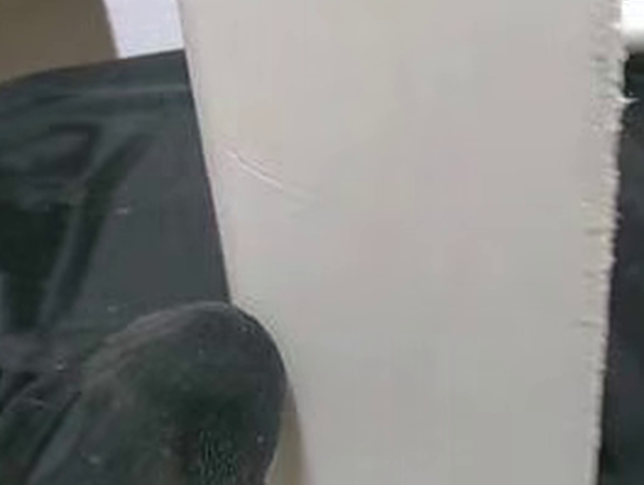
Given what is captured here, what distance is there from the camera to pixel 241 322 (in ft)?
0.32

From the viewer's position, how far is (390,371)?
10.0 centimetres

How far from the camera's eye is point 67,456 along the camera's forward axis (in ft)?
0.23

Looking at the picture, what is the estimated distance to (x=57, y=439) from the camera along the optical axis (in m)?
0.07

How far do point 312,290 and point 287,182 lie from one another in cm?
1.1

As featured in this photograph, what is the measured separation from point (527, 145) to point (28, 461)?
0.161 ft

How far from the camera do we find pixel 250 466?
94 mm

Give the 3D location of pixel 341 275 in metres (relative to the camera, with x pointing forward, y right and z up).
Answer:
(0.097, 0.002, -0.003)

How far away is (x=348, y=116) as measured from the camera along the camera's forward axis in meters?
0.09

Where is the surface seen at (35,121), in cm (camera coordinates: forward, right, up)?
(64.2, -17.1, 7.3)

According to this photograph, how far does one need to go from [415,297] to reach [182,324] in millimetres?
22

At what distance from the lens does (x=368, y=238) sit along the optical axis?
9.5 centimetres

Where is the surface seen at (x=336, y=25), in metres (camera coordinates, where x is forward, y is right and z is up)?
(0.087, 0.002, 0.019)

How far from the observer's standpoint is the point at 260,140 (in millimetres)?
93

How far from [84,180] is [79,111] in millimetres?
102

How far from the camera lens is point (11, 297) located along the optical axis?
0.46 metres
